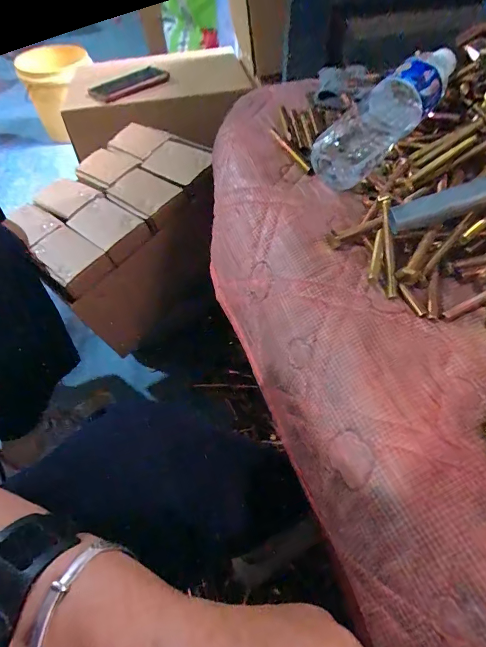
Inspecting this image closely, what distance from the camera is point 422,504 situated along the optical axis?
0.233m

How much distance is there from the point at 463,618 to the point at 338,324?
0.200m

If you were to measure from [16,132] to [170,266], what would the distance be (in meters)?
1.371

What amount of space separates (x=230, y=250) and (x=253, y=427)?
471mm

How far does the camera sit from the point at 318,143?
1.289 feet

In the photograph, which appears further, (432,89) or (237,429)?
(237,429)

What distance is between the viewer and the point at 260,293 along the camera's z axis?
0.382 m

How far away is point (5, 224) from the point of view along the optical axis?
1.990 ft

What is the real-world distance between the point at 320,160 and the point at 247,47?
44.5 centimetres

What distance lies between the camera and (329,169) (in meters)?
0.404

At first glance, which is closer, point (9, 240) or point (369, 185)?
point (369, 185)

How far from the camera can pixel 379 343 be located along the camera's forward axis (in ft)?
0.981

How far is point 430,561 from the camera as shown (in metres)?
0.220

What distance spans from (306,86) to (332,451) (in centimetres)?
49.5

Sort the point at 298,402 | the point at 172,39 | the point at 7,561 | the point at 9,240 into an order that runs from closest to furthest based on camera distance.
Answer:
1. the point at 7,561
2. the point at 298,402
3. the point at 9,240
4. the point at 172,39

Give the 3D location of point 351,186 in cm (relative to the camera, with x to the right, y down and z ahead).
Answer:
(11.6, -14.7, 40.2)

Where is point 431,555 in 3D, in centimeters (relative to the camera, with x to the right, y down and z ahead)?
(11.0, 13.6, 22.0)

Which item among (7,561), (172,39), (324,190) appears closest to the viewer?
(7,561)

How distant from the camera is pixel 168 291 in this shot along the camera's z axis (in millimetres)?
624

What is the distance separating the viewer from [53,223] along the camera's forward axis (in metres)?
0.619

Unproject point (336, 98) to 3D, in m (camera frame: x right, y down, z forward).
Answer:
(0.119, -0.287, 0.480)

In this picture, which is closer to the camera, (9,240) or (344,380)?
(344,380)

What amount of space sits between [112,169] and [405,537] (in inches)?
27.43
